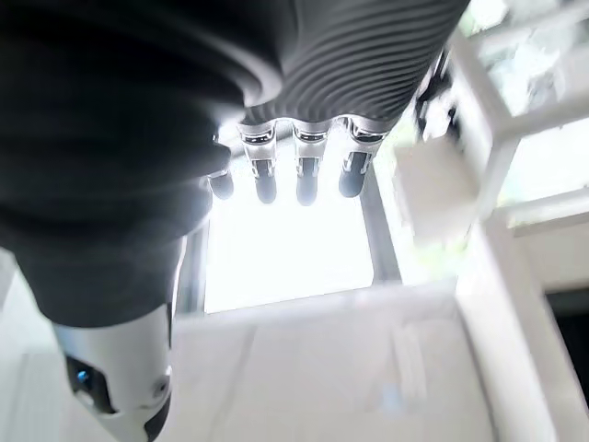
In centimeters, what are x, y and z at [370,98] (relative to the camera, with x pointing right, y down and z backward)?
(2.7, -4.1, -8.7)

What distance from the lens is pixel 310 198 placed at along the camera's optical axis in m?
0.180

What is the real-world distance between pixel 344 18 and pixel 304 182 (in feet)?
0.358

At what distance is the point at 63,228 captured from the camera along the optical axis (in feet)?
0.182

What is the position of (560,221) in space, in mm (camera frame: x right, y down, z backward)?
(424, -21, -439)

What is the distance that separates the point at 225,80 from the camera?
55 millimetres

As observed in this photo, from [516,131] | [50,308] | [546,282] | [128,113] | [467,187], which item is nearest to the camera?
[128,113]

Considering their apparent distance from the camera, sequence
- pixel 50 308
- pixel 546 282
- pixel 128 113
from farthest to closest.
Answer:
pixel 546 282, pixel 50 308, pixel 128 113

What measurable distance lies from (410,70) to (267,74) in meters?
0.042

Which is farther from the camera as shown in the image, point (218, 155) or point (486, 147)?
point (486, 147)

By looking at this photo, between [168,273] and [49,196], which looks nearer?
[49,196]

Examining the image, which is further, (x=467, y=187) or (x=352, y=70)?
(x=467, y=187)

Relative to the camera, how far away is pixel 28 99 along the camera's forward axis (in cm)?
4.3

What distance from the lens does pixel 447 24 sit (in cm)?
7.0

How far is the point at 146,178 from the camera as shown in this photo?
54 mm

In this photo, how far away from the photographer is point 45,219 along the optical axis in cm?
5.4

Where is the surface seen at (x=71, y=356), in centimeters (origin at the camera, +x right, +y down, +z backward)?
(-6.2, 3.6, -8.7)

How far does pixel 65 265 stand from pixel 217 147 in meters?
0.042

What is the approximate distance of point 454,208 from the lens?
2.136 feet

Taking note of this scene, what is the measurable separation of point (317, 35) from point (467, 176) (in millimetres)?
736

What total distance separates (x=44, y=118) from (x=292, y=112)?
2.74 inches

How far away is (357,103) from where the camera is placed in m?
0.092

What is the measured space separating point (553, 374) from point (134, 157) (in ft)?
1.658
